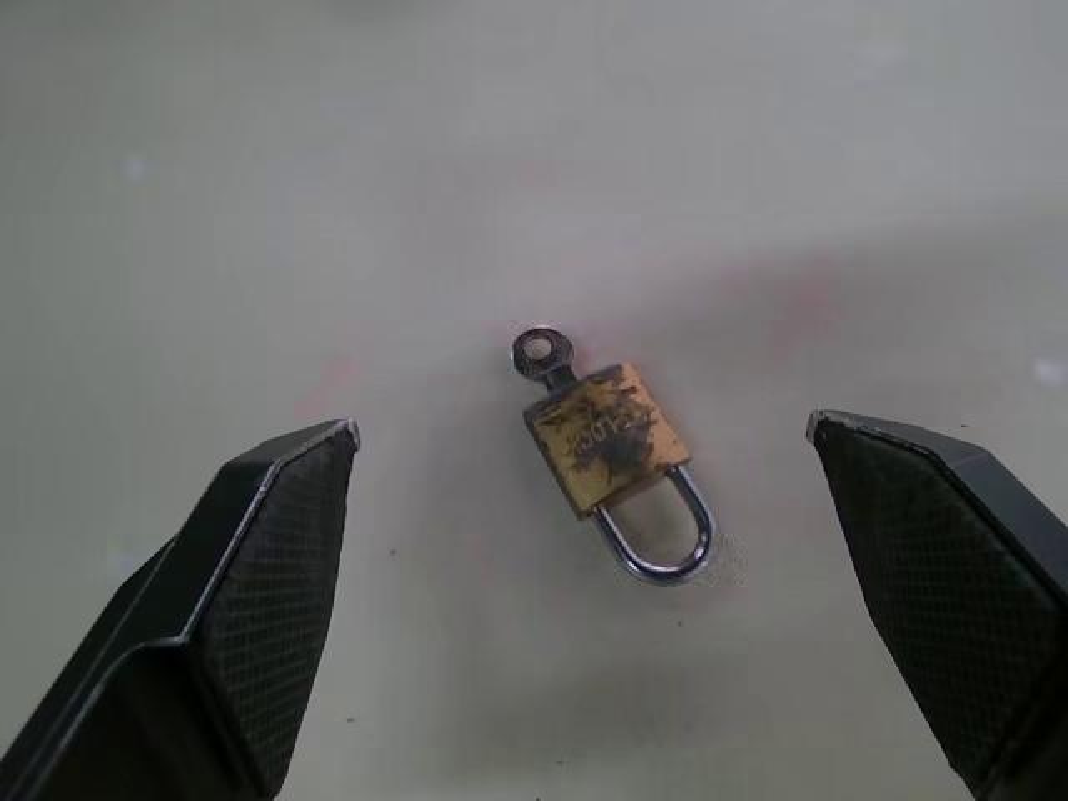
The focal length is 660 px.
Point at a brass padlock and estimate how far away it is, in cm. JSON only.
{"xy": [606, 441], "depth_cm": 11.8}
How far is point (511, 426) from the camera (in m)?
0.12
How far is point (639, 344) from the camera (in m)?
0.13
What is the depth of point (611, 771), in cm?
9.9
